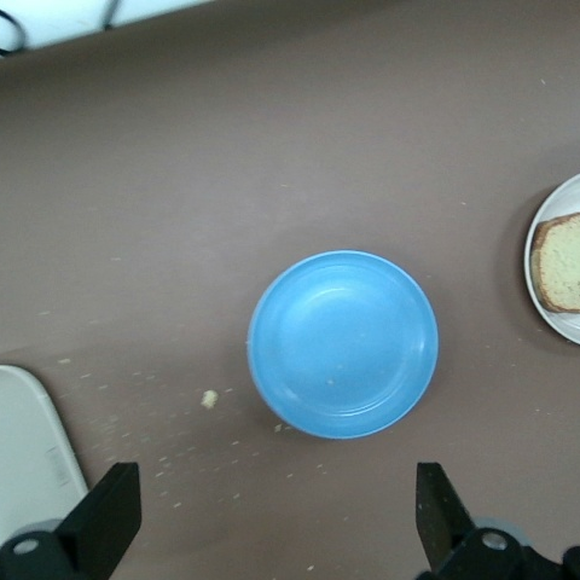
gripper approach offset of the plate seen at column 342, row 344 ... 339 millimeters.
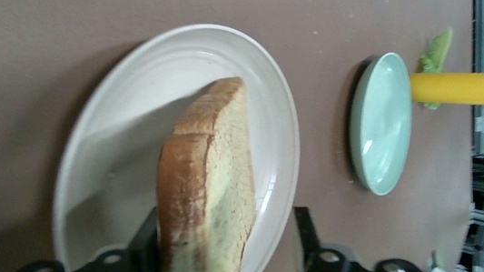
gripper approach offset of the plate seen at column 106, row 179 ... 24 millimeters.
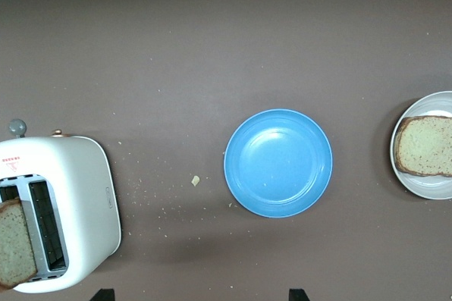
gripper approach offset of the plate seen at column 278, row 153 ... 390 millimeters.
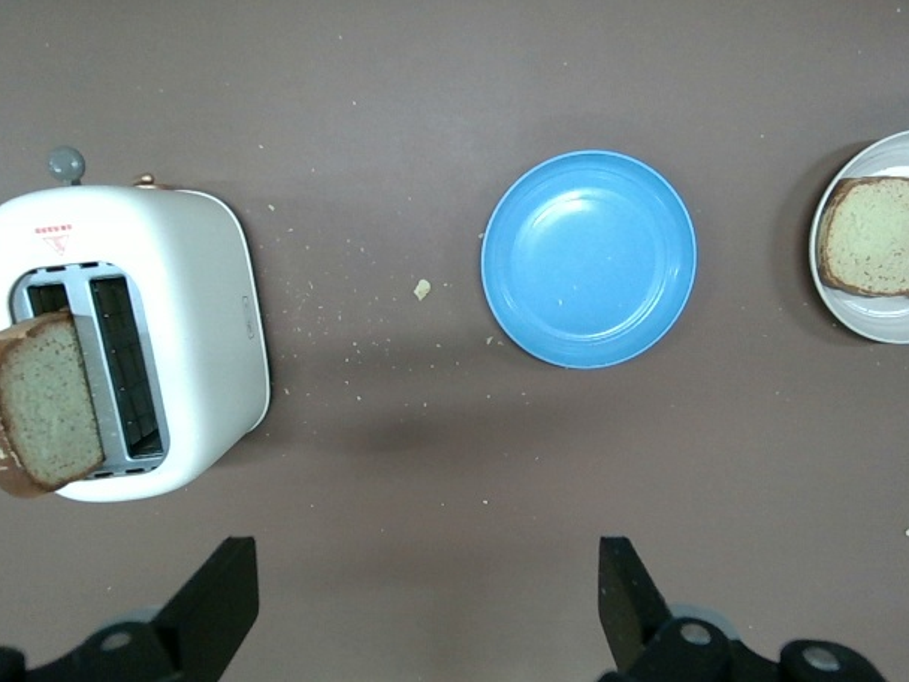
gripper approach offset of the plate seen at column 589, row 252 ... 387 millimeters.
